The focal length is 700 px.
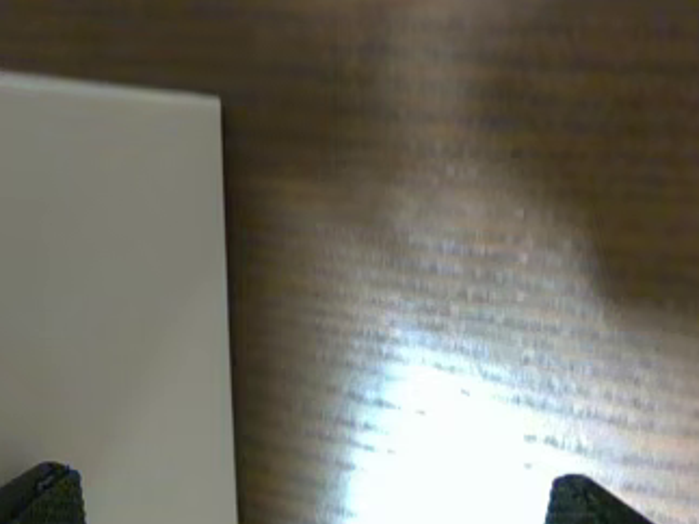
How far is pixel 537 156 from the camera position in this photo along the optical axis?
127 mm

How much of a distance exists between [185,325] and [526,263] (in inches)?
2.55

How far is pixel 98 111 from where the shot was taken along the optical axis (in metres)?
0.108

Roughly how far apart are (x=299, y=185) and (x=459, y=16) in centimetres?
4.4

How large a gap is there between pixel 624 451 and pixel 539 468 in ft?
0.051

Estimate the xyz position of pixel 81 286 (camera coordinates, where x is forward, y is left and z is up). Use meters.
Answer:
(0.105, 0.041, -0.004)

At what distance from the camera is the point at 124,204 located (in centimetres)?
11.5

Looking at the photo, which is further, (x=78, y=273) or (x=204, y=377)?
(x=204, y=377)

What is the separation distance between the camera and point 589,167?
12.5 centimetres

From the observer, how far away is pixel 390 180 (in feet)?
0.446

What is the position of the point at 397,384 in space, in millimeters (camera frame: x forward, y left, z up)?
(142, -9, -25)

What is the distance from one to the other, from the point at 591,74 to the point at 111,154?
0.269 ft

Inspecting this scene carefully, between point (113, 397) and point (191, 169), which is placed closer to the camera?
point (113, 397)

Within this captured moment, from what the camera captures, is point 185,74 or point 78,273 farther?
point 185,74

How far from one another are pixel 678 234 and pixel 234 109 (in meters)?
0.086

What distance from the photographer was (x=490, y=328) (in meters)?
0.134

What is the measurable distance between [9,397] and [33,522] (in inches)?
0.81

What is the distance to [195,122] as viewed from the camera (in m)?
0.134

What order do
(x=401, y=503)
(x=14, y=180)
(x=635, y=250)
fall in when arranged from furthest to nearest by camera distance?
1. (x=401, y=503)
2. (x=635, y=250)
3. (x=14, y=180)

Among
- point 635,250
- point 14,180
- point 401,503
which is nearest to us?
point 14,180

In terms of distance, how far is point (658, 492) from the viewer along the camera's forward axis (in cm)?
12.9

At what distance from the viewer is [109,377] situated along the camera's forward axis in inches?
4.40

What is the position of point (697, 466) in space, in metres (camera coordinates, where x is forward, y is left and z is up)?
(0.127, -0.061, -0.036)
